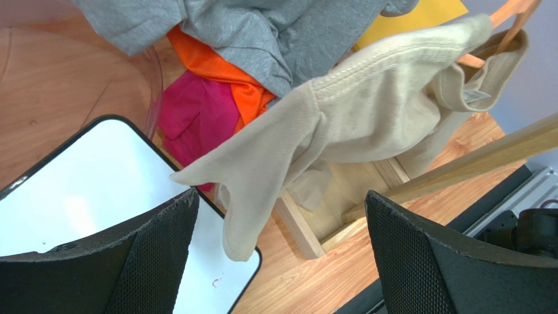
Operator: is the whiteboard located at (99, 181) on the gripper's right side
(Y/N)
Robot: N
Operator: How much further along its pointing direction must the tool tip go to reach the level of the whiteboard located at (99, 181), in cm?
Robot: 8.4 centimetres
